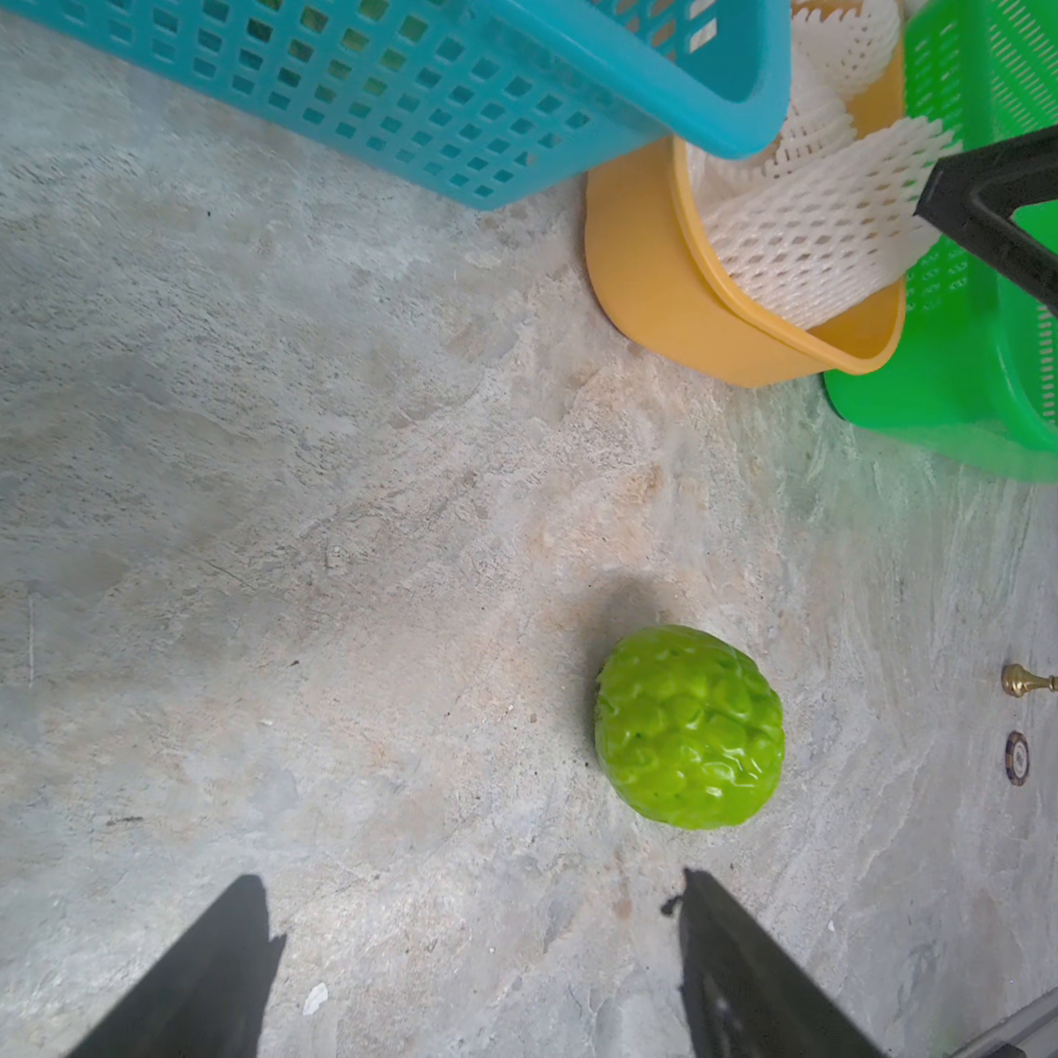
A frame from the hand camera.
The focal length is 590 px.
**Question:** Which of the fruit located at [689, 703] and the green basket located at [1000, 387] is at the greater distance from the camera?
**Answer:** It would be the green basket.

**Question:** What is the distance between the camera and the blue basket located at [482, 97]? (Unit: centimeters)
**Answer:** Somewhere near 16.6 centimeters.

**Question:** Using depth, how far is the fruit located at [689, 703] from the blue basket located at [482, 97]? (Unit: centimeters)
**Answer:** approx 19.0 centimeters

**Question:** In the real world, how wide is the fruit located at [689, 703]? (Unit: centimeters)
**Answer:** My estimate is 6.6 centimeters.

